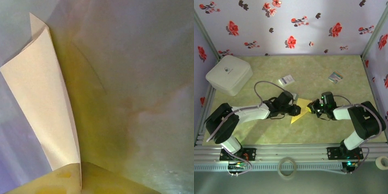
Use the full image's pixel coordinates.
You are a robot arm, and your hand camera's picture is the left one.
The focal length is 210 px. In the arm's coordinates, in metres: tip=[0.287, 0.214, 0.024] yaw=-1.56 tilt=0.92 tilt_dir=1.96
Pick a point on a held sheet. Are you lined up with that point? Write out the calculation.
Held sheet: pixel (45, 107)
Where the gripper would land if lowered straight down: (100, 157)
Gap right in the image ≈ -0.040 m
Gap up in the image ≈ 0.004 m
Image right, in the arm's axes = (cos(yaw), sin(yaw)) = (cos(-1.56), sin(-1.56)) = (0.011, -1.000)
Image up, in the arm's axes = (-sin(yaw), cos(yaw)) = (1.000, 0.011)
Move = gap right * image right + gap up * image up = -0.040 * (0.011, -1.000) + 0.004 * (1.000, 0.011) = (0.004, 0.040) m
New position = tip + move = (0.287, 0.214) + (0.004, 0.040) = (0.291, 0.254) m
Distance to move = sqrt(0.004^2 + 0.040^2) = 0.040 m
Lined up (within 0.02 m)? 0.040 >= 0.02, so no
